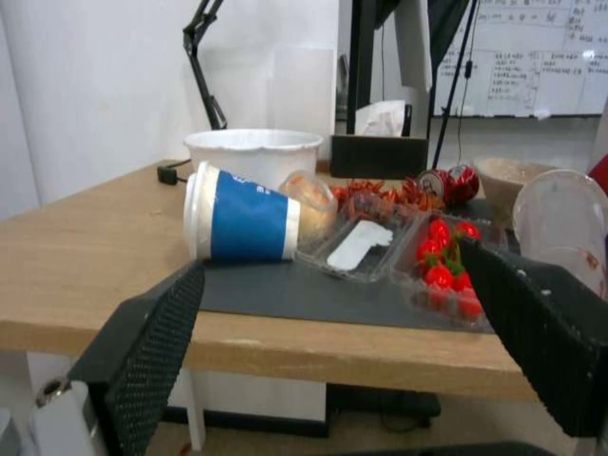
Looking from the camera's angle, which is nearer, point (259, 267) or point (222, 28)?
point (259, 267)

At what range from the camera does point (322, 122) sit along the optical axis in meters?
0.775

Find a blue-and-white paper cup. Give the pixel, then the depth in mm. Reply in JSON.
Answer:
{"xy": [244, 211], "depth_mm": 319}

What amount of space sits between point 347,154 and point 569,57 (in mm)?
2554

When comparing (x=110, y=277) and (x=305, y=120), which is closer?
(x=110, y=277)

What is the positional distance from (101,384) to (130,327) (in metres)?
0.015

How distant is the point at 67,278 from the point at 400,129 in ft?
2.223

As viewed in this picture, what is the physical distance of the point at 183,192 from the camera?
1.934 feet

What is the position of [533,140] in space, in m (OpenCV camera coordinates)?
(2.013, -0.617, 2.683)

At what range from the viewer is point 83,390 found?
0.205ft

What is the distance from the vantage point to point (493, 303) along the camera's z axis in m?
0.097

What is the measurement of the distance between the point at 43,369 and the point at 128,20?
0.816 meters

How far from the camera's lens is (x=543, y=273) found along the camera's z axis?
8.5 cm

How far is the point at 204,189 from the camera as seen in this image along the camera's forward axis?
31.1cm

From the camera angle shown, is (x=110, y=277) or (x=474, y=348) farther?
(x=110, y=277)

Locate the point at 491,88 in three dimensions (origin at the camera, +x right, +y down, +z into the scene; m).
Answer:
(1.421, -0.831, 2.326)

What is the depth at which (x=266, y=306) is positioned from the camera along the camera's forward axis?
274 millimetres

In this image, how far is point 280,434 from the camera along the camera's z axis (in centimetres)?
106.6
